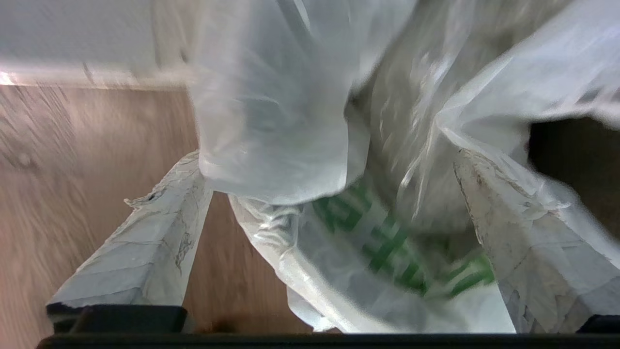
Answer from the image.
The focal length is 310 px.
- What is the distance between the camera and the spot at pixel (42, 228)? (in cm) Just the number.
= 50.8
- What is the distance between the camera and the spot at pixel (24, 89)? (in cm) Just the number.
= 44.3
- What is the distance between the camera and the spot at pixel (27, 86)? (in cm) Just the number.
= 44.1
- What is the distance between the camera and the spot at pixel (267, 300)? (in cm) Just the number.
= 49.5
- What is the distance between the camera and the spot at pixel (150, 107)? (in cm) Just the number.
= 43.4
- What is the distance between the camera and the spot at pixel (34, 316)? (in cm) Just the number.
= 57.3
